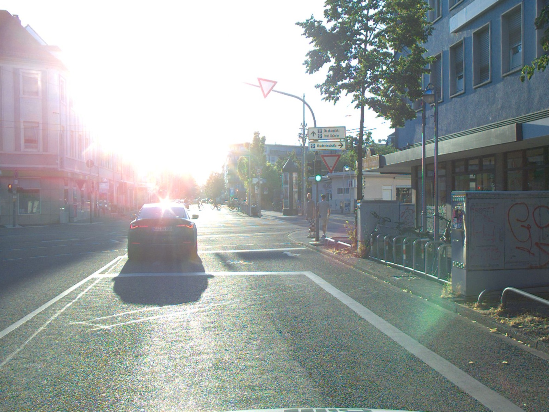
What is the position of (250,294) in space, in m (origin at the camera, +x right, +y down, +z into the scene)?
(-0.39, 1.41, 9.30)

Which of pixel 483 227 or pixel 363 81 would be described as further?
pixel 363 81

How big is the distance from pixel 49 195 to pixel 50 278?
103 ft

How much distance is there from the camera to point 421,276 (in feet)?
36.6

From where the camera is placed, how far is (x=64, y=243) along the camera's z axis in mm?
21985

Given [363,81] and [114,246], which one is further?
[114,246]

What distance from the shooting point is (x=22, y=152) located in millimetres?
40098

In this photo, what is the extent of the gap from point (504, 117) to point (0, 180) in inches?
1360

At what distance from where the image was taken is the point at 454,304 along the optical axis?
8.23m

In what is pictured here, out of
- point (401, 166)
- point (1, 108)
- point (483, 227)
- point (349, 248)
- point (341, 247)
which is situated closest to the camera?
point (483, 227)

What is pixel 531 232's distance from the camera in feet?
29.1

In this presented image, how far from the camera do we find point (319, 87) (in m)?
16.0

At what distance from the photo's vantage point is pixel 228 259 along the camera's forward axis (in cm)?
1504

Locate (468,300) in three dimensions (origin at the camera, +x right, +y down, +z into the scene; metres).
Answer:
(3.05, 1.41, 8.59)

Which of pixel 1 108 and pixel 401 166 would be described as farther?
pixel 1 108

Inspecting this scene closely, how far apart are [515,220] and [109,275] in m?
8.27

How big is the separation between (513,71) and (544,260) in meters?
8.88

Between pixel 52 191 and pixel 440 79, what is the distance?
30.2 metres

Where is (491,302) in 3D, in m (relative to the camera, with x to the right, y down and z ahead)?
(3.23, 1.37, 8.11)

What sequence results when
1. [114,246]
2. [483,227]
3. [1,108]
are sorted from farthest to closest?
[1,108]
[114,246]
[483,227]

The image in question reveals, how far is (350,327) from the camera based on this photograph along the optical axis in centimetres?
696

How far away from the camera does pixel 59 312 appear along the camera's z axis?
26.5ft

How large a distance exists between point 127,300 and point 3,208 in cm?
3497
